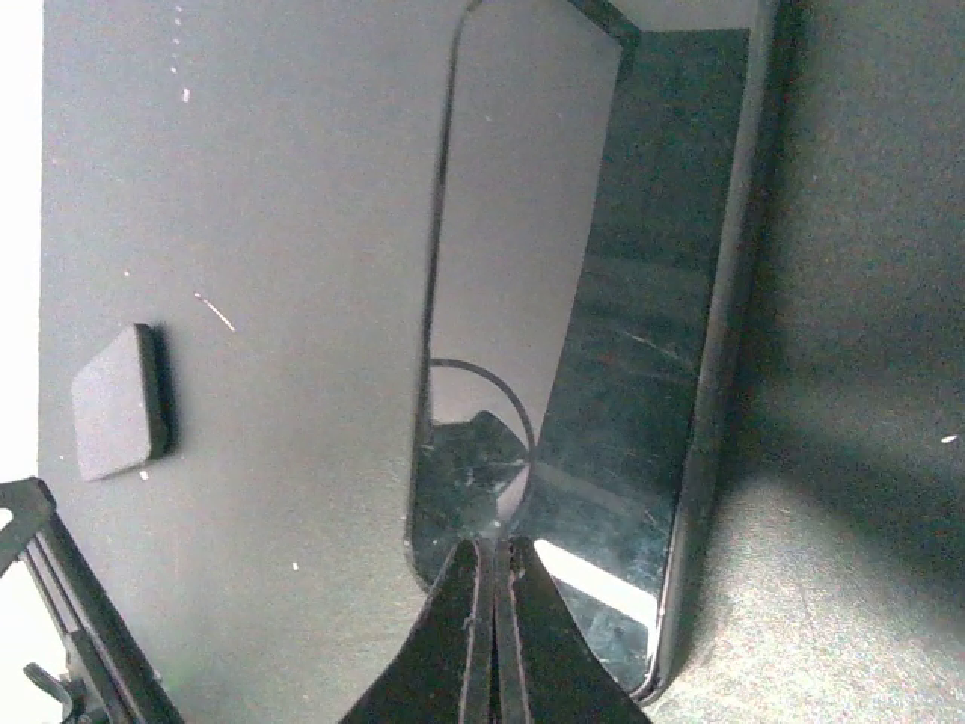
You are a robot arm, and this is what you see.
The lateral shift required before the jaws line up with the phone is 1.9 centimetres to the right.
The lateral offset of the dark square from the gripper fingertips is 19.7 centimetres to the left.
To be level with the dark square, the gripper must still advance 20.0 centimetres.
